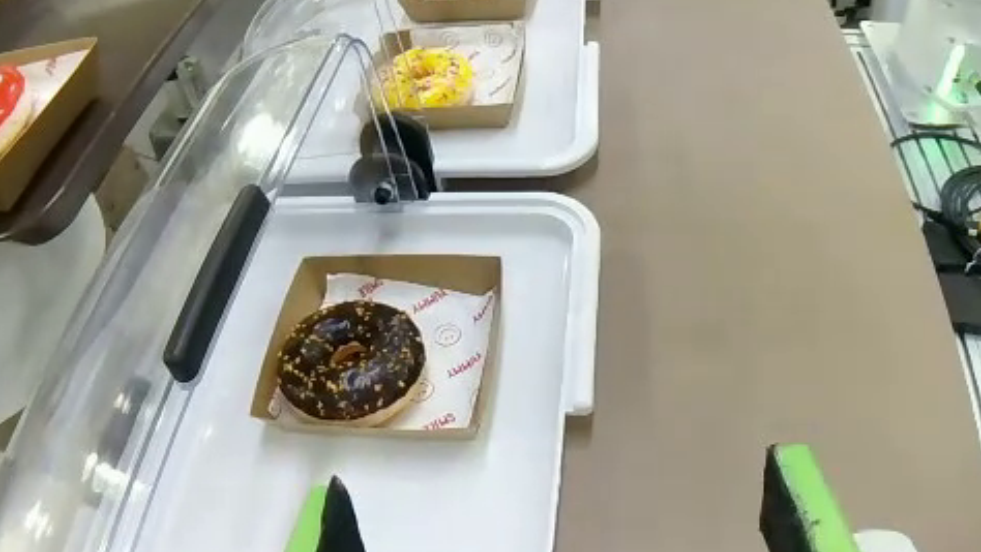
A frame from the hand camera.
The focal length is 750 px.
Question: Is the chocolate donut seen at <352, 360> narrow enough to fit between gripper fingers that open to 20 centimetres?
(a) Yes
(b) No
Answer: a

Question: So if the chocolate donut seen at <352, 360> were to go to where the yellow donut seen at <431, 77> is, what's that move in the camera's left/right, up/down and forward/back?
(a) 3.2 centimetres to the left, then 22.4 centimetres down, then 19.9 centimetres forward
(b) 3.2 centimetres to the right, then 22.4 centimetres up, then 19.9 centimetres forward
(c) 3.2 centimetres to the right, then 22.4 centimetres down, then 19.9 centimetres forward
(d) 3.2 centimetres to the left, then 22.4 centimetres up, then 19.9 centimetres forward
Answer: b

